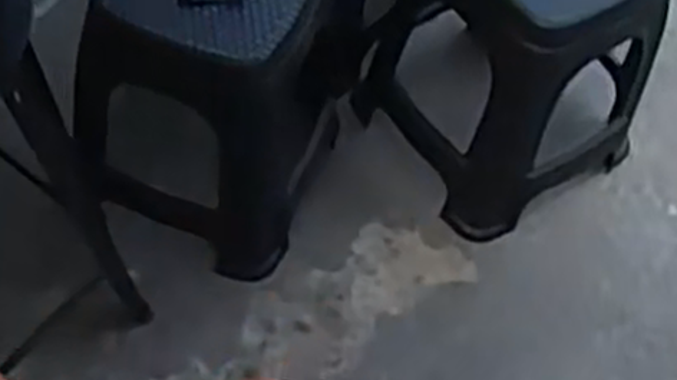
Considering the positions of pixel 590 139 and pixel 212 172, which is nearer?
pixel 212 172

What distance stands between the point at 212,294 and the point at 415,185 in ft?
1.322

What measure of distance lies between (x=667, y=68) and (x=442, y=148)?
0.524m

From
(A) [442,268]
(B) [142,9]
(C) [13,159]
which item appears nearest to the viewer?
(B) [142,9]

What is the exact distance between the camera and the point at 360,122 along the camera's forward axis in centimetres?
203.6

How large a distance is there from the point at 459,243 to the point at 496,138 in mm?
194

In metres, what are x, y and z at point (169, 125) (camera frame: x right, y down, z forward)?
(-0.240, -0.092, 1.600)

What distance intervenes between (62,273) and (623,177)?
98.4 cm

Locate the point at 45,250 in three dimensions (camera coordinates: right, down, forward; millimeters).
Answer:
(-457, 94, 1738)

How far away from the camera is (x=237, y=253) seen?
1795mm

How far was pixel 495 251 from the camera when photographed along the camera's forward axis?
6.281 ft

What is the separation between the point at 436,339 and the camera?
1812mm

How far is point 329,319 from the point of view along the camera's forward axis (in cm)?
182.4

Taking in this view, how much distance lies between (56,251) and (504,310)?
2.377ft

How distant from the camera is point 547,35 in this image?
1.616 meters

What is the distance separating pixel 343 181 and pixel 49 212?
1.729ft

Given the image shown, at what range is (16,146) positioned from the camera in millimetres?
1653

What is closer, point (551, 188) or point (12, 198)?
point (12, 198)

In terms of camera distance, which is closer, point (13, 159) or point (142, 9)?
point (142, 9)

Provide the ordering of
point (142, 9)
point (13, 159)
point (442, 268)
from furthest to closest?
point (442, 268) → point (13, 159) → point (142, 9)

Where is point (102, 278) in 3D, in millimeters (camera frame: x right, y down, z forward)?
(-371, 140, 1757)

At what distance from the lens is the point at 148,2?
5.013 feet

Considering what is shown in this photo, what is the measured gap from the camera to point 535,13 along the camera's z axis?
5.248 feet
